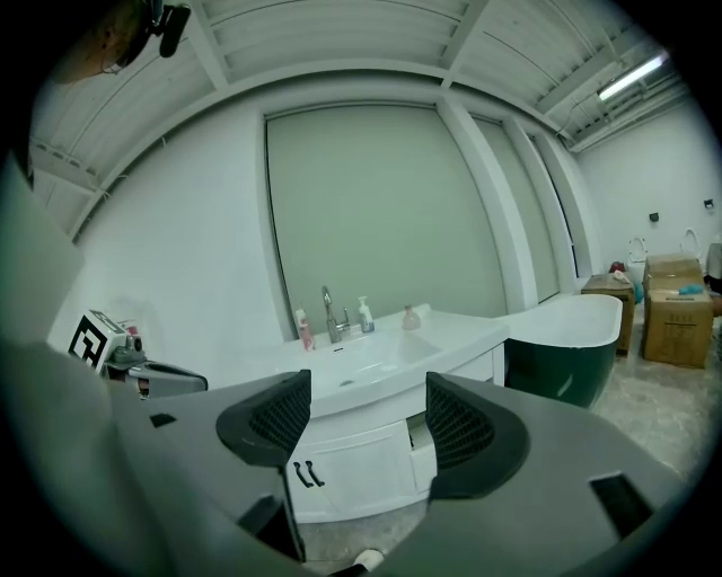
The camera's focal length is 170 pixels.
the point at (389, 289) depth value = 95 centimetres
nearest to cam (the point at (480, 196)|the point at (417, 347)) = the point at (417, 347)
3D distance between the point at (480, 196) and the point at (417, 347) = 126 centimetres
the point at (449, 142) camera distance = 106 centimetres
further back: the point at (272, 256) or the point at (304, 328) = the point at (272, 256)
